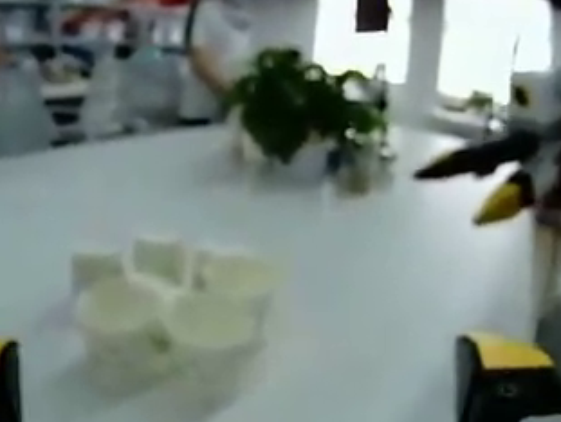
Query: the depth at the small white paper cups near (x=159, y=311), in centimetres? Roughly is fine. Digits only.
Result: 30
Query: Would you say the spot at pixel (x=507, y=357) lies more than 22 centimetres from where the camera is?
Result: No
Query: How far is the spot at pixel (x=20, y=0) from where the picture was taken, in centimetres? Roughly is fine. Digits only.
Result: 344
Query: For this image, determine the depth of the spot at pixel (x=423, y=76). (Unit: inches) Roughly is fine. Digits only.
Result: 193
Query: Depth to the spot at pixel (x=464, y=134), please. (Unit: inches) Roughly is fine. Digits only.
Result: 119
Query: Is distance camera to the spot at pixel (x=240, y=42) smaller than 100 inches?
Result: Yes
